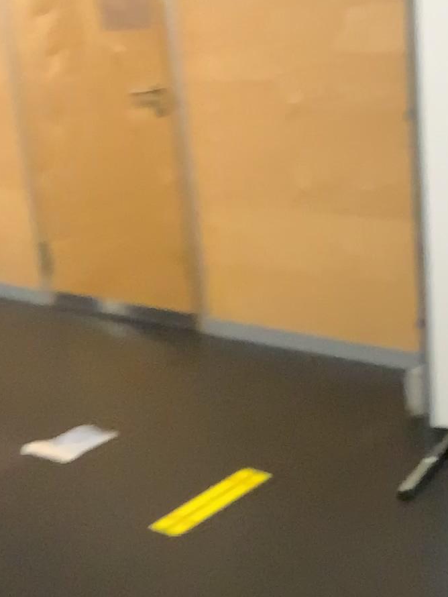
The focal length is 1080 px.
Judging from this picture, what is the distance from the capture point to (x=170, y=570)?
2758 mm

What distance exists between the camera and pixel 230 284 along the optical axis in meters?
4.42

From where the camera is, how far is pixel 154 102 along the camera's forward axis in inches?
172

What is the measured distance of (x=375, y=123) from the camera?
3.83 meters

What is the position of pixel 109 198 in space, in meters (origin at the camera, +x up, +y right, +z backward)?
(0.43, -0.49, -4.62)

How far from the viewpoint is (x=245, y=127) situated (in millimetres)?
4170

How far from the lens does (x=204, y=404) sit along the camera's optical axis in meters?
3.80

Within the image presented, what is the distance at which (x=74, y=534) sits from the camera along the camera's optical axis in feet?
9.83

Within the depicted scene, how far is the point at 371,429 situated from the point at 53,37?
225cm

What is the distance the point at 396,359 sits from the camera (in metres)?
3.96

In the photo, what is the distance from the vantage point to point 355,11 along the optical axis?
3.75m

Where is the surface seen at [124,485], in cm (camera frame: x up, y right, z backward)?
(-56, -30, -326)

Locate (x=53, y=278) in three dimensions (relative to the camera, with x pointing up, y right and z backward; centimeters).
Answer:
(9, -77, -494)
